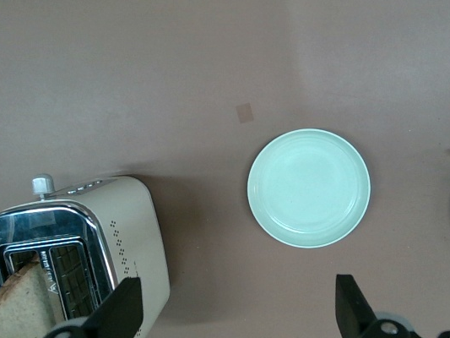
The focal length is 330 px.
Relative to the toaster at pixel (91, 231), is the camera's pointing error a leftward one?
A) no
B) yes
A)
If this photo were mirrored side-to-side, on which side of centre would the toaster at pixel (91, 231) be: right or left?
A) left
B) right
B)
